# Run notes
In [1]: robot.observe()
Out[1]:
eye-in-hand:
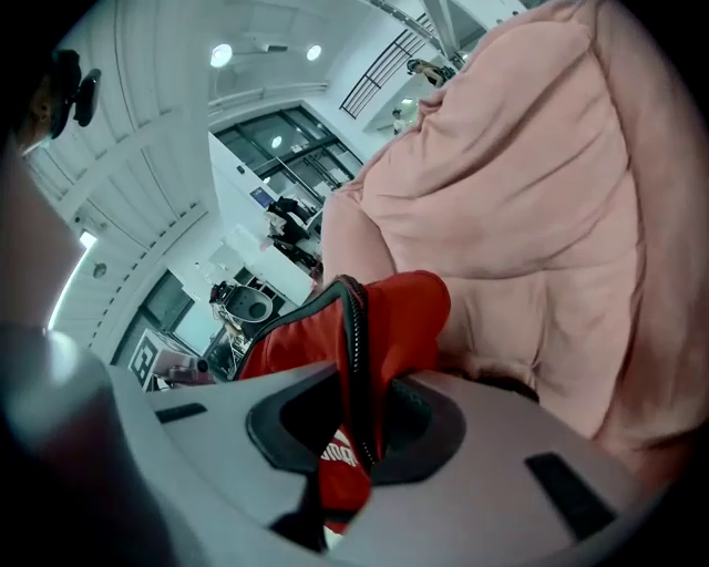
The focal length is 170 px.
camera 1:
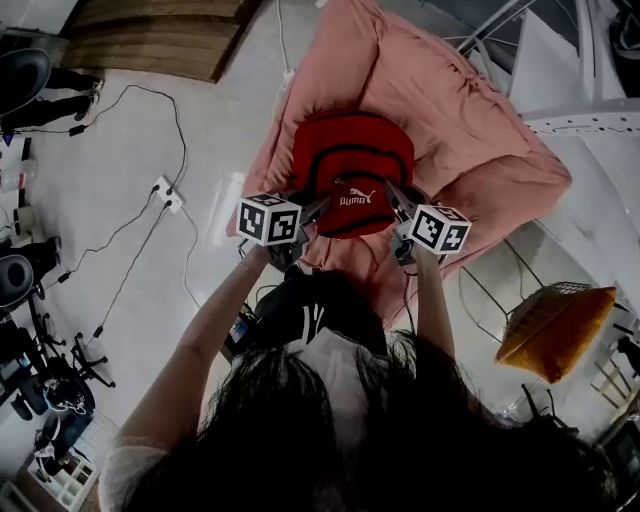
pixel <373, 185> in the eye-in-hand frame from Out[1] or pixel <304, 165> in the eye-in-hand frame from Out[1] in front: pixel <373, 185> in the eye-in-hand frame from Out[1]
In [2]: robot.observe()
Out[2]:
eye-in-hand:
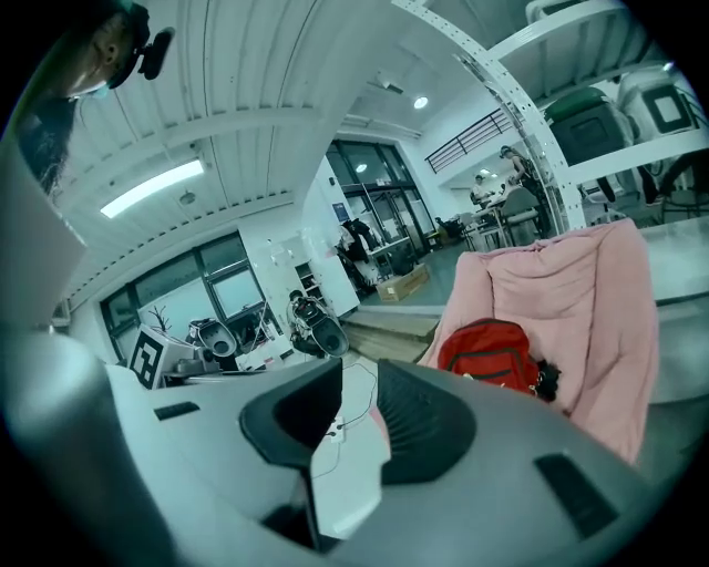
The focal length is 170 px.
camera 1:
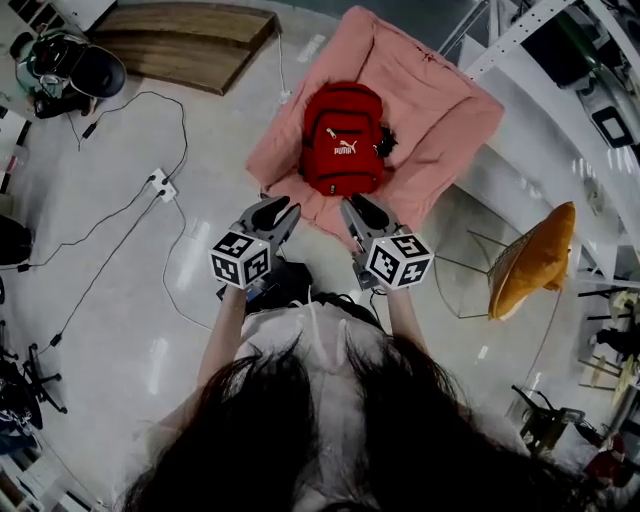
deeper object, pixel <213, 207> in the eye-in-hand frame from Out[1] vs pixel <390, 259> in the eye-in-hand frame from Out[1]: pixel <213, 207> in the eye-in-hand frame from Out[1]
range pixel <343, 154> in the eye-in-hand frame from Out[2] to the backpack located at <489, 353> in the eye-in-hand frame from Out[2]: 5.35 m
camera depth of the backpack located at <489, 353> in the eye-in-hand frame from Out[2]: 0.40 m
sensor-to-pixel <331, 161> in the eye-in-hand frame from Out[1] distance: 4.26 m
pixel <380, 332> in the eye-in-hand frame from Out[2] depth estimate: 1.96 m
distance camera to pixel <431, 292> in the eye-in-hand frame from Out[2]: 2.03 m
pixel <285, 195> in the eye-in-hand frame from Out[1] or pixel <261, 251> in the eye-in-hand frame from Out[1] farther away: pixel <285, 195> in the eye-in-hand frame from Out[1]
